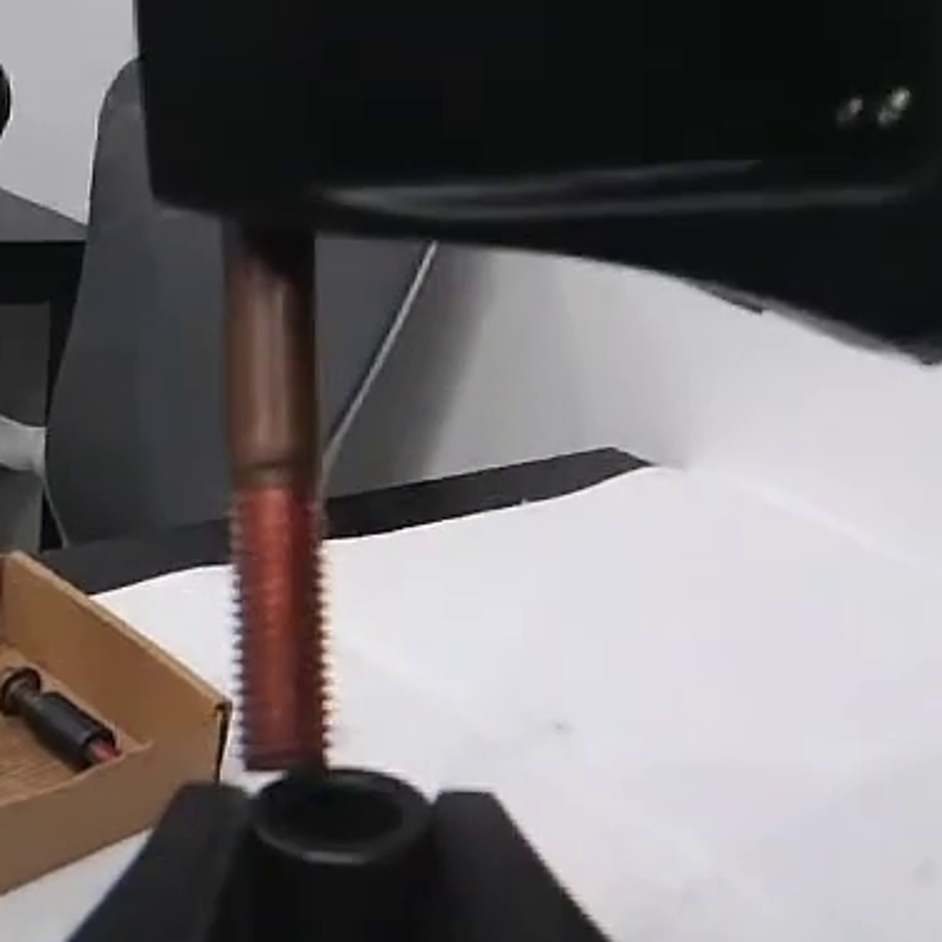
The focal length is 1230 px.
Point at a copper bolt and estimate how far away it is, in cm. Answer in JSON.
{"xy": [268, 311], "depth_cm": 11.0}
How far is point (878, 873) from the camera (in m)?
0.45
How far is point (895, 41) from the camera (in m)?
0.10
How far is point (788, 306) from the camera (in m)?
0.10
